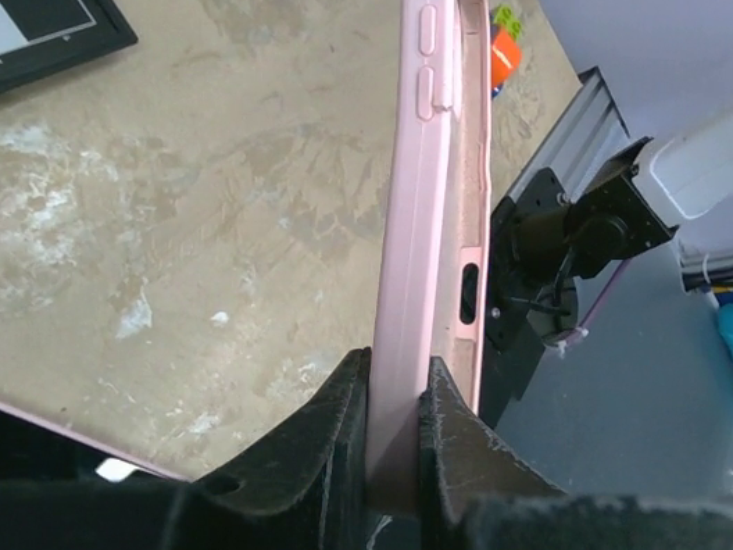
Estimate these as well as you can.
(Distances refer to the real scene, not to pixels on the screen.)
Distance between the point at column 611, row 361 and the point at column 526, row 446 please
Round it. 17 cm.
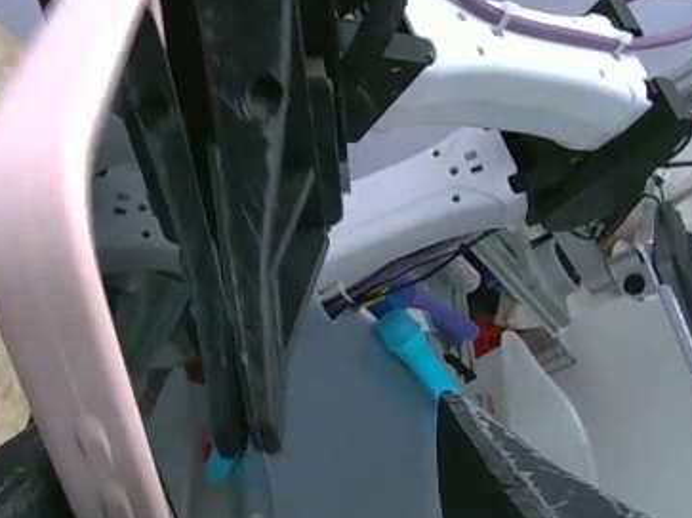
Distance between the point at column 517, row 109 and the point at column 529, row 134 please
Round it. 8 cm.
